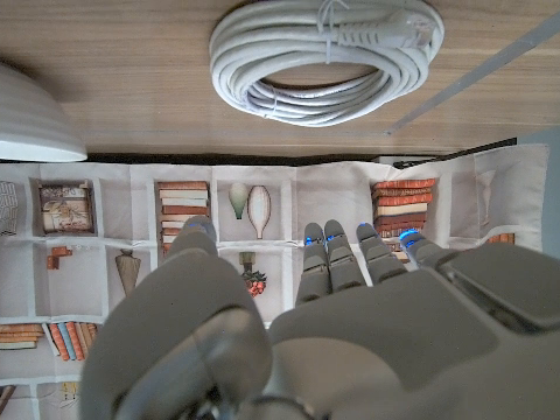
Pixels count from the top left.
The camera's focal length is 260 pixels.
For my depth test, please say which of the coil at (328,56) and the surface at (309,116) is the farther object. the surface at (309,116)
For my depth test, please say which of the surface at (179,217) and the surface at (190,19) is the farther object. the surface at (179,217)
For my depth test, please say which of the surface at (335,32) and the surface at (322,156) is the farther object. the surface at (322,156)
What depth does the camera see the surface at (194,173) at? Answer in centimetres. approximately 63.9 centimeters
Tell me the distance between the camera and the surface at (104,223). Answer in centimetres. approximately 68.1 centimeters
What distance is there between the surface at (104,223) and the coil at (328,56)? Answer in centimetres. approximately 73.4 centimeters
